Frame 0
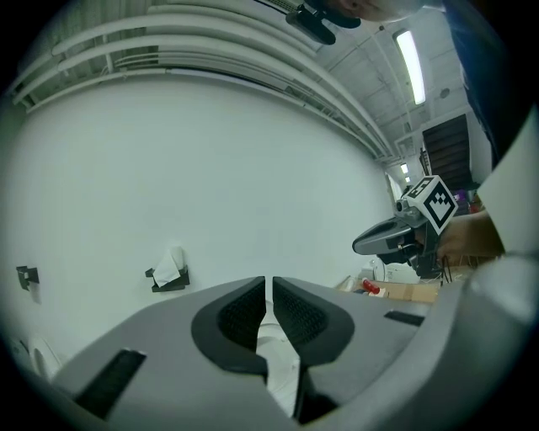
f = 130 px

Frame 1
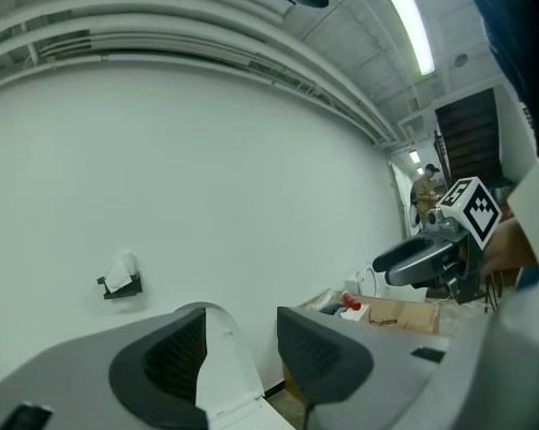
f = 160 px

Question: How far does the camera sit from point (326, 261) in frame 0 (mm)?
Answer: 961 millimeters

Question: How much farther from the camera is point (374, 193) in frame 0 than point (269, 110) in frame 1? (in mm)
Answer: 561 millimeters

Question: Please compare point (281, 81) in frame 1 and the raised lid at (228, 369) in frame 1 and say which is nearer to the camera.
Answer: The raised lid at (228, 369) in frame 1

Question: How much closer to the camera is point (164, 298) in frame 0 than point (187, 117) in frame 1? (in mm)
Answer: 418 millimeters

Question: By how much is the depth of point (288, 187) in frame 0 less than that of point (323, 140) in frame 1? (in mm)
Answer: 826 millimeters

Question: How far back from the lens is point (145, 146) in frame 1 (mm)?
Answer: 688 millimeters

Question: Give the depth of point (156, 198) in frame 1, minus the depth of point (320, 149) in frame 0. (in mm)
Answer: -531 millimeters

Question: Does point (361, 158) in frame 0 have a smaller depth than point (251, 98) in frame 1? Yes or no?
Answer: No

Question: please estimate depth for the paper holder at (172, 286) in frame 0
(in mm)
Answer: 425 millimeters

